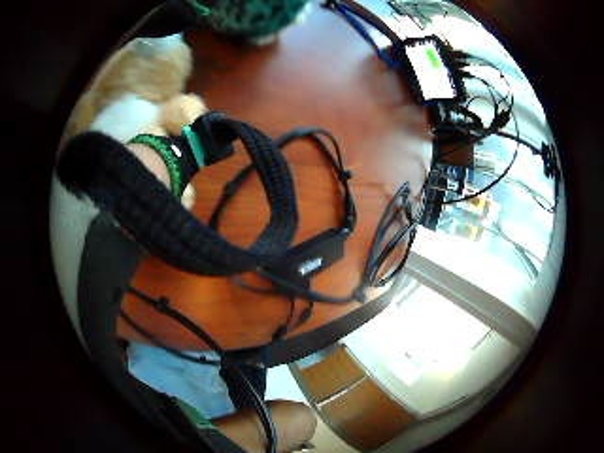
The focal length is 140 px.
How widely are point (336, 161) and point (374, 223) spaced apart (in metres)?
0.122

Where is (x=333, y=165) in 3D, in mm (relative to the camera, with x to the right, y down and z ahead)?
(28, -56, 144)

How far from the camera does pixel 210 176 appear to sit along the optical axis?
0.093 meters

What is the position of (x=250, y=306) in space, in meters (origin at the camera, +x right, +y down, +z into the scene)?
(-0.070, 0.110, 0.151)

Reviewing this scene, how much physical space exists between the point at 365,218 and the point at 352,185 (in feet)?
0.189

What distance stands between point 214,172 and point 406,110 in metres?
0.307

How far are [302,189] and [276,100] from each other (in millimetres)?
85

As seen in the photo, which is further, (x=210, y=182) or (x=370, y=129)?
(x=370, y=129)

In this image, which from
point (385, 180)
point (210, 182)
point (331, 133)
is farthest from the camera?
point (385, 180)

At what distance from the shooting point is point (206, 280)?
11.7cm

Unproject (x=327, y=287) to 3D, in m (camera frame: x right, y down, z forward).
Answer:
(0.033, 0.109, 0.208)

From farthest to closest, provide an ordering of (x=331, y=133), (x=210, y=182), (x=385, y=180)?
(x=385, y=180)
(x=331, y=133)
(x=210, y=182)

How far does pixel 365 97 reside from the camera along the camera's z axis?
134 millimetres

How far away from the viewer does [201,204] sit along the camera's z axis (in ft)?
0.314

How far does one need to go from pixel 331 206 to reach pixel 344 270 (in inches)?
4.55

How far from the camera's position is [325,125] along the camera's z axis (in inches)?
4.91

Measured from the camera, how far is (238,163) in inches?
3.97

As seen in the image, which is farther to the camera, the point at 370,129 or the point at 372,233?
the point at 372,233

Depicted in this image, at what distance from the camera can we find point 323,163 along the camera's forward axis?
5.49 inches

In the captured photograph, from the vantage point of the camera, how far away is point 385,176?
7.49 inches

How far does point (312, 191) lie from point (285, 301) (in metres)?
0.147

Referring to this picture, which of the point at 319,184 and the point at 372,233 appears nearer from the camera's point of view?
the point at 319,184

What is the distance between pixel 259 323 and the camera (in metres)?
0.167
